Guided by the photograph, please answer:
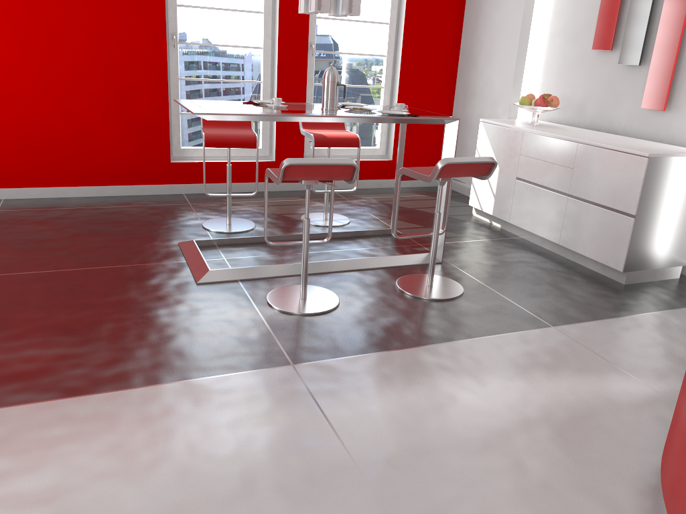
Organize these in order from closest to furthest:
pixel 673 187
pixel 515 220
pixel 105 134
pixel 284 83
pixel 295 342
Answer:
pixel 295 342, pixel 673 187, pixel 515 220, pixel 105 134, pixel 284 83

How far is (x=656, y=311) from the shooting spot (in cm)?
357

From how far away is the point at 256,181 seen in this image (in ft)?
14.7

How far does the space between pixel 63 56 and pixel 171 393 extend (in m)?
3.70

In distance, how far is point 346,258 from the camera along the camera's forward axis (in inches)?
164

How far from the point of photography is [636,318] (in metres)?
3.45

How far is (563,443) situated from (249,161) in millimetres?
4265

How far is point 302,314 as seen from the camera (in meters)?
3.21

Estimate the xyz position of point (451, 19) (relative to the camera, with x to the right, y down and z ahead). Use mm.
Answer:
(1113, -2443, 6112)

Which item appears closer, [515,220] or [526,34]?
[515,220]

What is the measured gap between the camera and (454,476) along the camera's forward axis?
2.04m

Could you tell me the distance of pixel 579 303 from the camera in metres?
3.62

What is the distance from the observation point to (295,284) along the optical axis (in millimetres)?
3593

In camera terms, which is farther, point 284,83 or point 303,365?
point 284,83

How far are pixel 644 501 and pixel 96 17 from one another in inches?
199

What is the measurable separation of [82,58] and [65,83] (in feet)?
0.85

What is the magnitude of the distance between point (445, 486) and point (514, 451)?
1.17ft

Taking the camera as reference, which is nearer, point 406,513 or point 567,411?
point 406,513

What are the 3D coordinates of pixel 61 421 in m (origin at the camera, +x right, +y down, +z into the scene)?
(-1.04, 0.61, 2.20)

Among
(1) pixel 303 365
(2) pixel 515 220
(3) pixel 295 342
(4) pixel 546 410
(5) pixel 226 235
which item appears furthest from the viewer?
(2) pixel 515 220

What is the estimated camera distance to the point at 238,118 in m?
3.37

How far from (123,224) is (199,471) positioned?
3.02m

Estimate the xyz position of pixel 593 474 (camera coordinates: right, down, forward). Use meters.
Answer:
(0.89, 0.77, 2.10)
